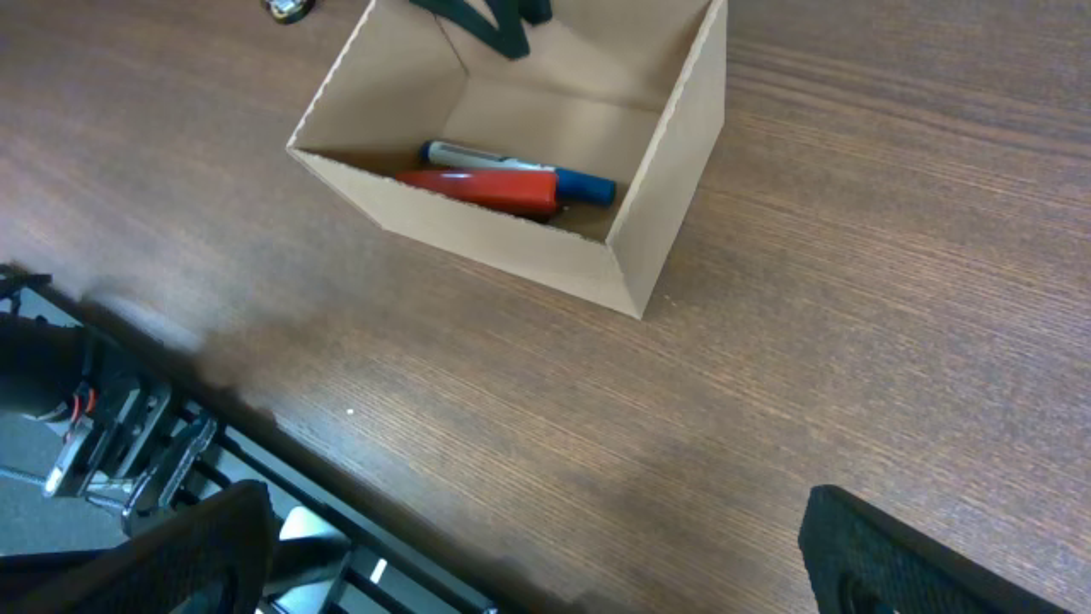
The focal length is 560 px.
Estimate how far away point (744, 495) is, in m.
0.272
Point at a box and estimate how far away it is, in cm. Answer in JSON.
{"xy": [604, 108], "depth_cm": 36.5}
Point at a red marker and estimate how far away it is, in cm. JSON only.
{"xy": [517, 193], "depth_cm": 32.5}
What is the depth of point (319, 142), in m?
0.308
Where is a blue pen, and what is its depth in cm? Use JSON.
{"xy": [588, 188], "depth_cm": 33.6}
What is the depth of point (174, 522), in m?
0.073
